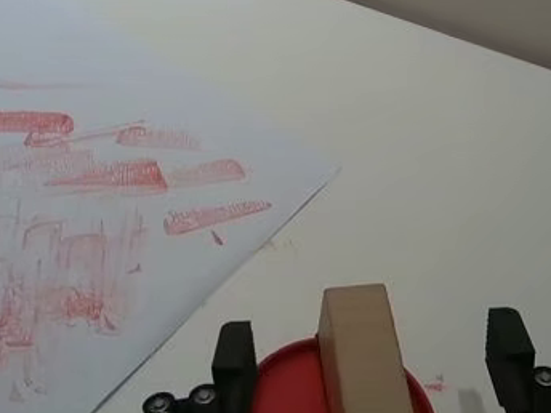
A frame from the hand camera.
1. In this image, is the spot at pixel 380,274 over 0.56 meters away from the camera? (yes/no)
No
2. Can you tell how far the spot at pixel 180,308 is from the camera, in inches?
8.8 inches
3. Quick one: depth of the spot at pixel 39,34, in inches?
12.4 inches
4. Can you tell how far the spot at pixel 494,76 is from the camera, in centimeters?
33.8 centimeters
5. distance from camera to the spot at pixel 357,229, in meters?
0.263 meters
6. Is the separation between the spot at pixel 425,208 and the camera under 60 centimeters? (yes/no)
Yes
